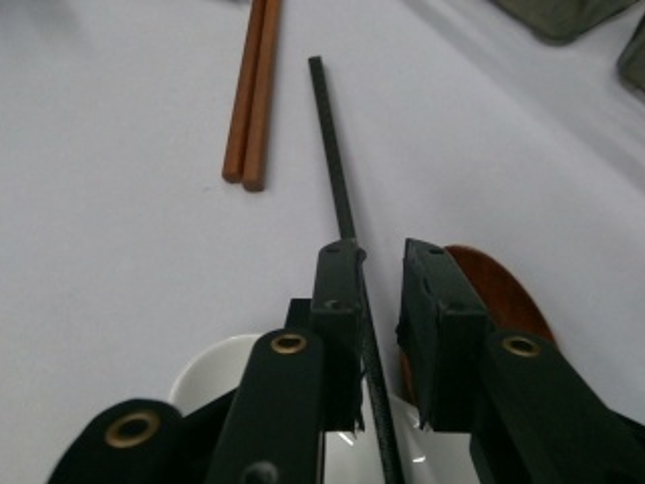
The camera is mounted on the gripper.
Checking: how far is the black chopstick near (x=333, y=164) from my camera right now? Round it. Approximately 16 cm
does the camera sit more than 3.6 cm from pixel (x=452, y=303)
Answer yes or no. Yes
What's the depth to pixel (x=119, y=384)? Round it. Approximately 14 cm
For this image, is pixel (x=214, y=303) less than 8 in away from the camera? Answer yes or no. Yes
